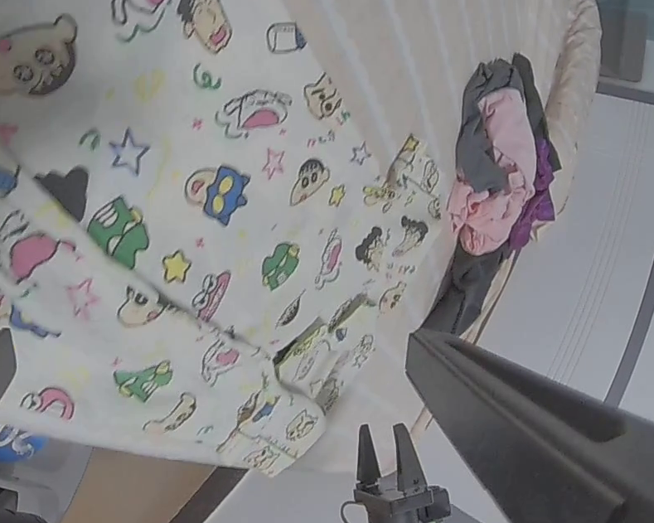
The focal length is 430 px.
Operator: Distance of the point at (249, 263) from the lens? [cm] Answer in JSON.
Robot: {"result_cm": 36}
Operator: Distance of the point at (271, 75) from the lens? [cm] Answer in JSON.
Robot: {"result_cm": 28}
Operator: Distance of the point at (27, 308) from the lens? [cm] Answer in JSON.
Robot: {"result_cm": 20}
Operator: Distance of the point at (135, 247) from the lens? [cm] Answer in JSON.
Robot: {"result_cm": 25}
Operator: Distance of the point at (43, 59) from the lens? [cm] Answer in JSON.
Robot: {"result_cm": 15}
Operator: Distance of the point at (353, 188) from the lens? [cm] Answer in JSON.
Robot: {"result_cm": 43}
